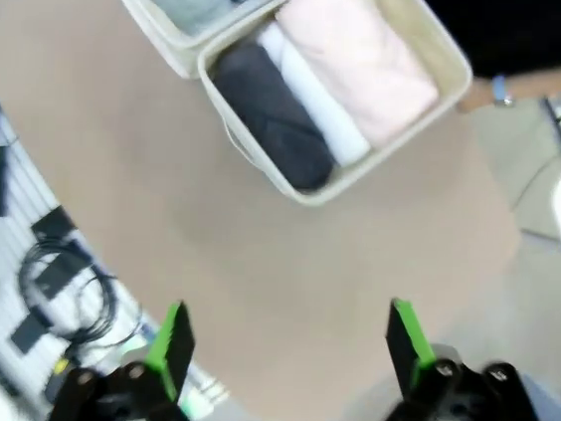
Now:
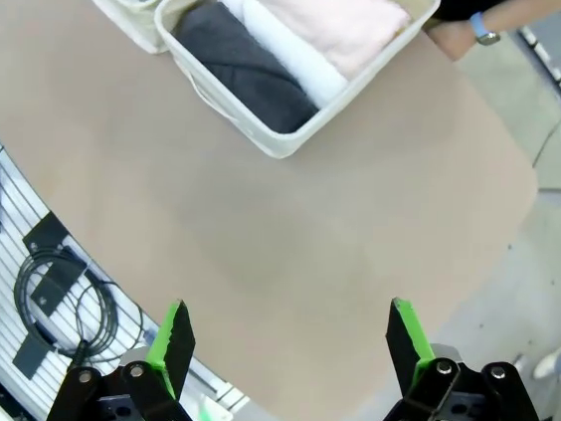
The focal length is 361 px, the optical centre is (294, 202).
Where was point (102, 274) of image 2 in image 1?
[106, 269]
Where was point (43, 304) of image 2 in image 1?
[45, 289]
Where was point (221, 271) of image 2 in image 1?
[226, 291]
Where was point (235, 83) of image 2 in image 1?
[266, 133]
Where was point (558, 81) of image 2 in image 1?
[558, 119]
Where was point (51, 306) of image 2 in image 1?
[52, 292]
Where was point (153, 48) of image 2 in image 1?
[186, 74]
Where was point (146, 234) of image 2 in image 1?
[161, 251]
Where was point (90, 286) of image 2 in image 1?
[92, 278]
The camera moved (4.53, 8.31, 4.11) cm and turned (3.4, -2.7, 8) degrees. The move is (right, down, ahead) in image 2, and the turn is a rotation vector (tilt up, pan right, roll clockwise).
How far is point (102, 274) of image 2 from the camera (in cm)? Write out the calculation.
Same point in image 1: (106, 269)
Lens distortion: too large to triangulate
Depth ≈ 60.3 cm
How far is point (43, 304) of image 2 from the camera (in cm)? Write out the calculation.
Same point in image 1: (45, 289)
Lens distortion: too large to triangulate
Depth ≈ 57.4 cm
